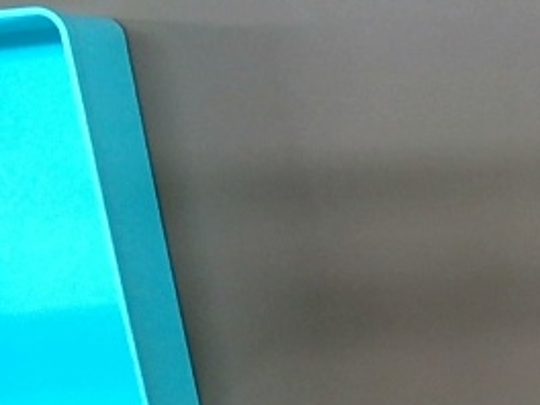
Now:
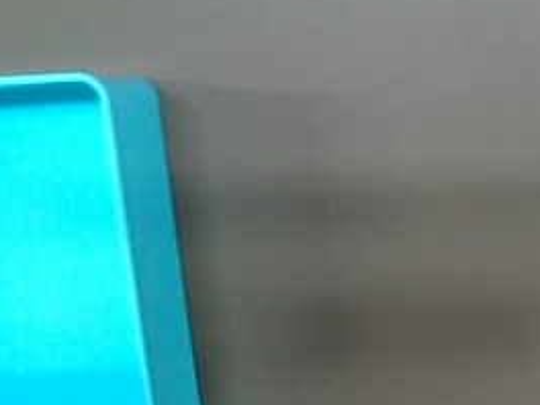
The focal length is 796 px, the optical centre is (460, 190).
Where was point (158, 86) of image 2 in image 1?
[123, 25]
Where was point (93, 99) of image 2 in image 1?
[58, 40]
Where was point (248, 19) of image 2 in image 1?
out of view
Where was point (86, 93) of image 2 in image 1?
[51, 34]
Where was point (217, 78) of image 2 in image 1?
[182, 14]
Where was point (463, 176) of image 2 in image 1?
[431, 103]
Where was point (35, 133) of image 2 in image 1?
[5, 77]
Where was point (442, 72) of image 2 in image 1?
out of view
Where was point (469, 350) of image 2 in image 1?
[446, 276]
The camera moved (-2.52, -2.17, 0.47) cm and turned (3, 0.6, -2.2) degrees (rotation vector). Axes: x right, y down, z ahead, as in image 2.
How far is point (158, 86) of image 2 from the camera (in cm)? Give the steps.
In image 1: (123, 25)
Lens distortion: small
With the camera's turn undone = (123, 25) rotated by (-3, -0.6, 2.2) degrees = (122, 55)
Parallax in x = 122 − 158 = -36 px
Pixels from centre = 122 − 460 = -338 px
Depth = (focal length × move right − pixels from centre × move ahead) / parallax = (796 × (-2.52) − (-338) × 0.47) / (-36) = (-2005.92 − (-158.86)) / (-36) = -1847.06 / (-36) = 51.3 cm
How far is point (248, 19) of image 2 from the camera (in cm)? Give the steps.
In image 1: out of view, so can't triangulate
Estimated depth ≈ 50.1 cm
